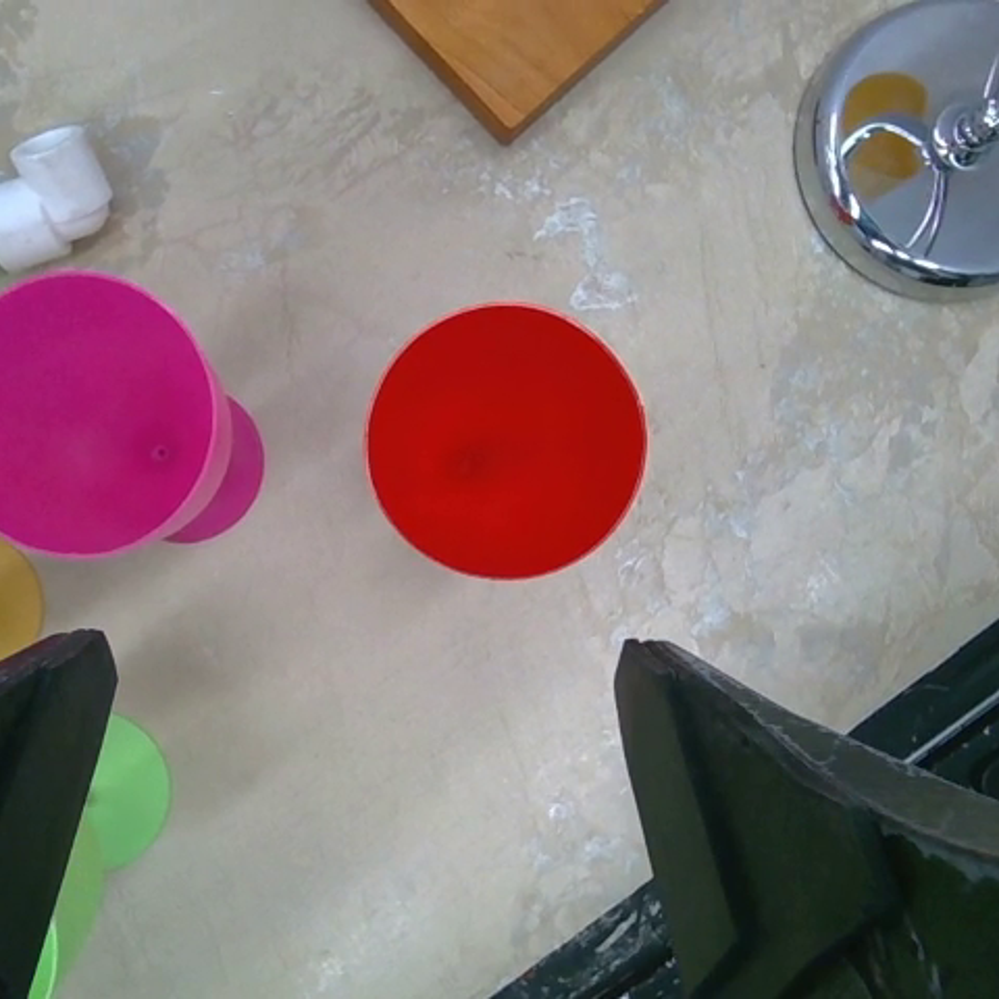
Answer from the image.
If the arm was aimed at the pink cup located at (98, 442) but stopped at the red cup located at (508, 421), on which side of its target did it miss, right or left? right
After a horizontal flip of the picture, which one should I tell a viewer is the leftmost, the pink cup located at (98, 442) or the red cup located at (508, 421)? the red cup
